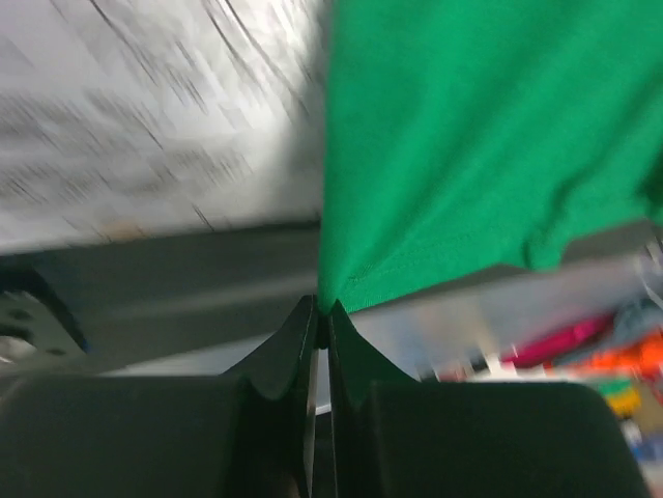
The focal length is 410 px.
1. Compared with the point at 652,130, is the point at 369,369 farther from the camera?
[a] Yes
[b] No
b
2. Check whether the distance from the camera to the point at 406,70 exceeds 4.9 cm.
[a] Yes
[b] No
a
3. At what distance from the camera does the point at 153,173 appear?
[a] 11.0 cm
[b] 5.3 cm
a
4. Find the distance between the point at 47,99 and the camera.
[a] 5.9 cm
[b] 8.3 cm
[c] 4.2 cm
b
